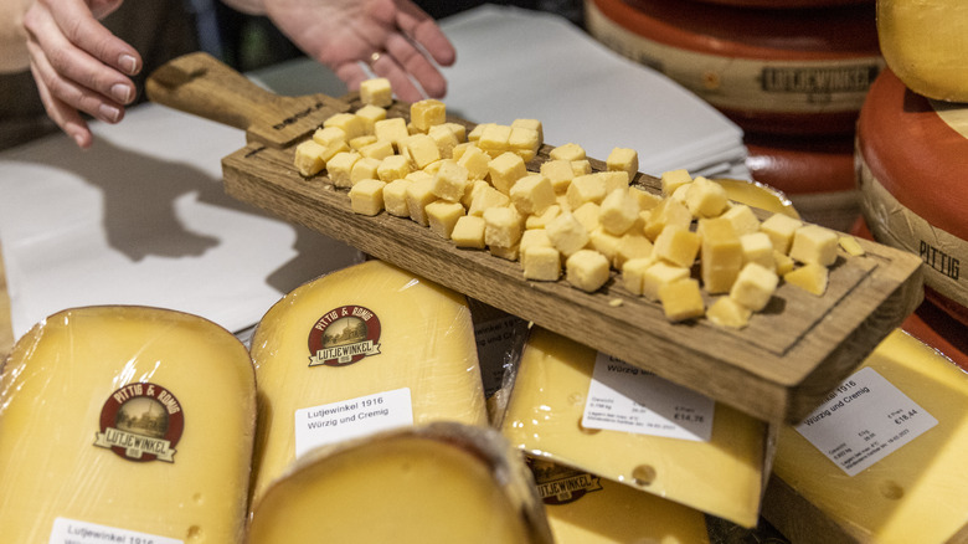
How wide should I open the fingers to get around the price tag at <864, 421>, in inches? 2.0 in
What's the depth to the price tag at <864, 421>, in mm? 605 mm
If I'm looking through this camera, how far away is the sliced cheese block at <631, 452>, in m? 0.563 m
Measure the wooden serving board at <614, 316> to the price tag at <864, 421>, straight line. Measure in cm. 17.1 cm
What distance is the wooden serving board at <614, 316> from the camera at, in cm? 54.9 cm
